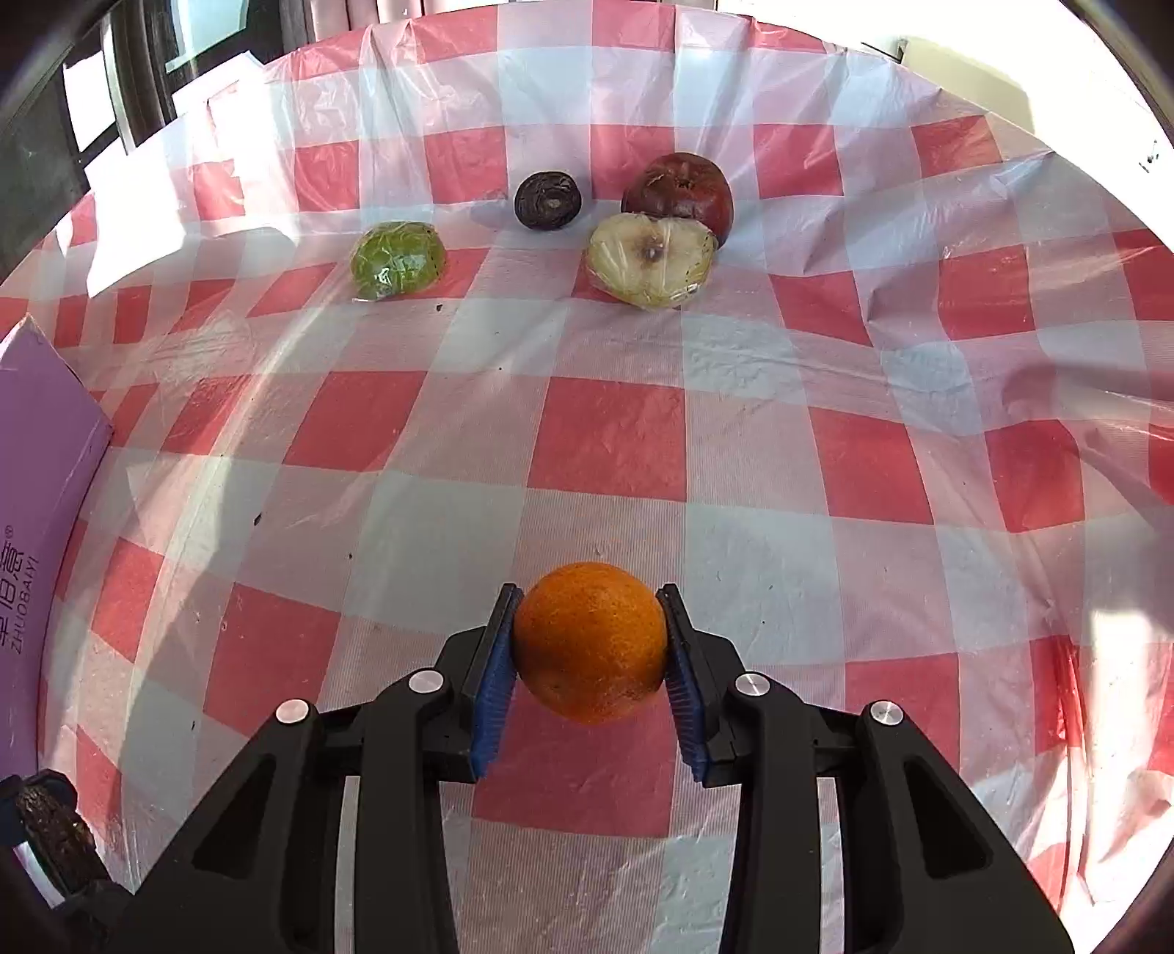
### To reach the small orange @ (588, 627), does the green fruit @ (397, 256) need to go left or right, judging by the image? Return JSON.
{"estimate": "right"}

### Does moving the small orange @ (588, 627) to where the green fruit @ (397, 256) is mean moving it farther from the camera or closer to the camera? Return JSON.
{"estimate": "farther"}

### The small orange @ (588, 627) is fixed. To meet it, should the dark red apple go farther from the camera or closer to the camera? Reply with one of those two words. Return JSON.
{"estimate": "closer"}

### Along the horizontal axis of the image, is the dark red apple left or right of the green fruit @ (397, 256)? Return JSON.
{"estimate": "right"}

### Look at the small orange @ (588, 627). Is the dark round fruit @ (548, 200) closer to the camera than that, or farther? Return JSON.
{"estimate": "farther"}

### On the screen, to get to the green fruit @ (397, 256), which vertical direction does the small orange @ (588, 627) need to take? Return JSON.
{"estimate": "up"}

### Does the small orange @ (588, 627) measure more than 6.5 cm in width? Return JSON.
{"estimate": false}

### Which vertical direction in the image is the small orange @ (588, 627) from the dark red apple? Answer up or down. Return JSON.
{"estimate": "down"}

